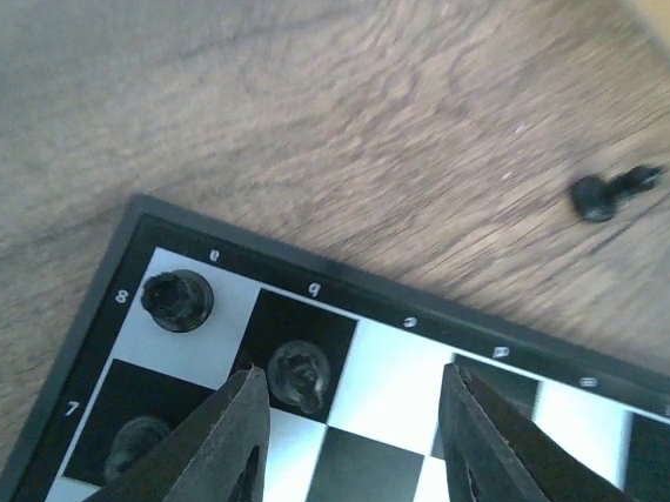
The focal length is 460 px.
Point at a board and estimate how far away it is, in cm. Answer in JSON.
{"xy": [644, 429], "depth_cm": 15.0}
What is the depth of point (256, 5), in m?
0.18
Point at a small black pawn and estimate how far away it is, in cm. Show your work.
Location: (597, 198)
Edge pixels: (573, 203), (652, 188)
Span in the image = √((652 − 573)² + (203 − 188)²) = 80 px
Real span ≈ 3.0 cm
Distance from the camera = focal length × real span ÷ span in the image = 460 × 3.0 ÷ 80 = 17.2 cm
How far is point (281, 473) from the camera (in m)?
0.13
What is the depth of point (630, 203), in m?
0.19
